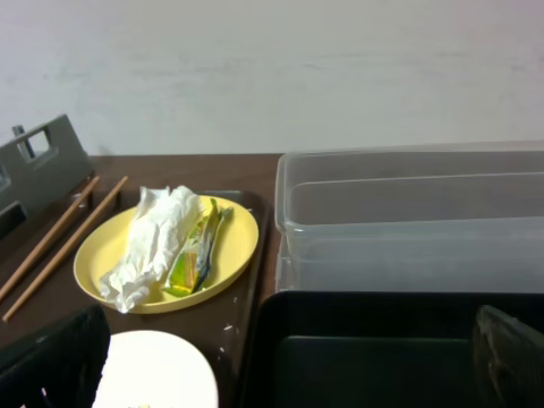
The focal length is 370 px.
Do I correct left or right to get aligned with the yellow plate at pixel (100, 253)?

left

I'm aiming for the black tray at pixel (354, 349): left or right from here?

right

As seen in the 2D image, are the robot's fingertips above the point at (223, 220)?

no

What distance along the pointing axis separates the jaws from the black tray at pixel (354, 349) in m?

0.136

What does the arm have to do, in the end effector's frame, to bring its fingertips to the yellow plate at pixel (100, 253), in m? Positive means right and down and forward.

[-0.198, 0.140, 0.259]

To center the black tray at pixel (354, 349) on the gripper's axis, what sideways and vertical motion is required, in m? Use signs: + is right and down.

[0.052, 0.147]

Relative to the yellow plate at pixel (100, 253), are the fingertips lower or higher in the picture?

lower

